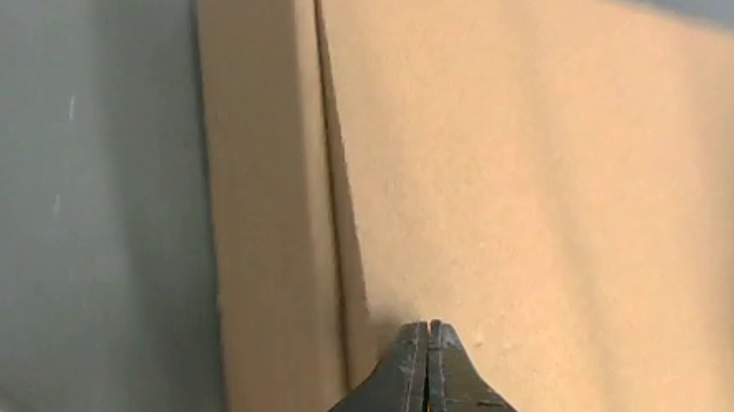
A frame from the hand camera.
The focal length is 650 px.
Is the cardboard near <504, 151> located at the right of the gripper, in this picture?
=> yes
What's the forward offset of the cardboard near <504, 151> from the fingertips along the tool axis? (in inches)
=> Close to 2.5 inches.
